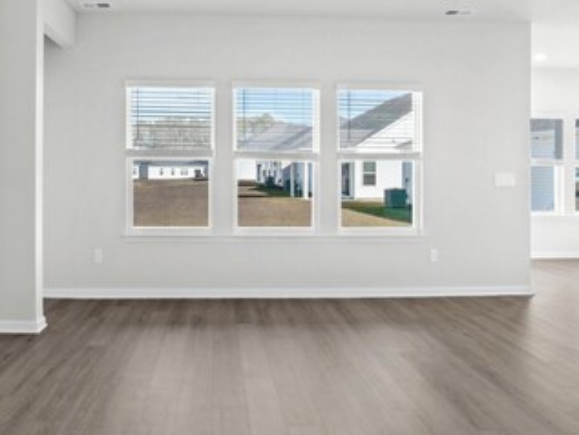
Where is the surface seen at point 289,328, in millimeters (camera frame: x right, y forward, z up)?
(0, 4711, -864)

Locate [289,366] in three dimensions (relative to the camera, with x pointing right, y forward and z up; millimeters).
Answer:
(0, 3794, -935)

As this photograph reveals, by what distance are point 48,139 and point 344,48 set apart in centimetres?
301

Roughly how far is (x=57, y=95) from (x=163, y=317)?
7.74 ft

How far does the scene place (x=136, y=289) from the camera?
5.69 metres

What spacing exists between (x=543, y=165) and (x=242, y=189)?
16.6ft

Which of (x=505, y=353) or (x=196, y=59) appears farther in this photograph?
(x=196, y=59)

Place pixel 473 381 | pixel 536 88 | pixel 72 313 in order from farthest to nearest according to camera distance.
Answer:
pixel 536 88 → pixel 72 313 → pixel 473 381

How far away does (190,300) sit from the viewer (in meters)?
5.65

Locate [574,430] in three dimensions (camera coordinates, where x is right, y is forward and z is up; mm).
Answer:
(1360, 2873, -1006)

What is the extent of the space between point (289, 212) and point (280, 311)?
108 centimetres

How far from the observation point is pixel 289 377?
3.60 m

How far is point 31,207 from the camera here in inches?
176

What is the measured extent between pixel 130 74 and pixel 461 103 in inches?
130

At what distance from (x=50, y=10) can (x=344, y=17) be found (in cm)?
270

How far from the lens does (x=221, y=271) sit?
5.74 metres

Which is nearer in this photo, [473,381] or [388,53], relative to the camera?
[473,381]

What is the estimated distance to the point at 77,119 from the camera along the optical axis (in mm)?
5546

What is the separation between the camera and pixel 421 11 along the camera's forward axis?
213 inches

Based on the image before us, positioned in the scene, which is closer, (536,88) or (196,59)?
(196,59)

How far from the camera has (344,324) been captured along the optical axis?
15.9 feet

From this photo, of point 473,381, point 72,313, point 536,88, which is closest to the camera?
point 473,381

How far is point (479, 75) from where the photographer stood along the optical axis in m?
5.83
